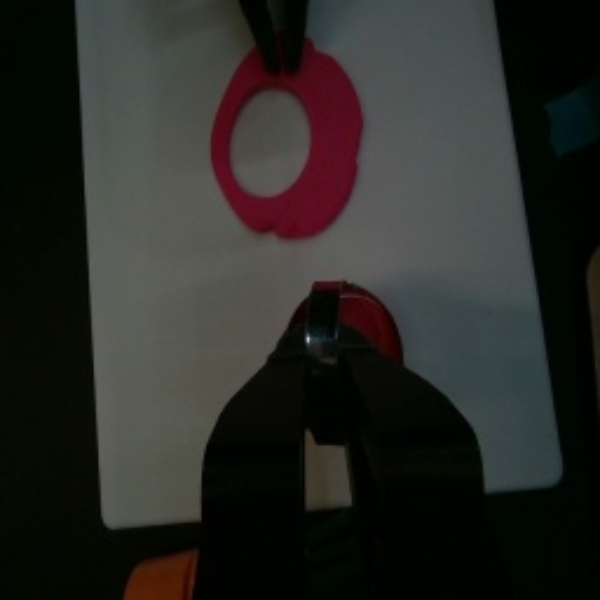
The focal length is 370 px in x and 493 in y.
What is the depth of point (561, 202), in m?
0.200
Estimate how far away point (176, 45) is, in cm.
24.6
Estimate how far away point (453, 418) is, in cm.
7.7
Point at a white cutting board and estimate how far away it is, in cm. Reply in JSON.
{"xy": [188, 303], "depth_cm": 23.2}
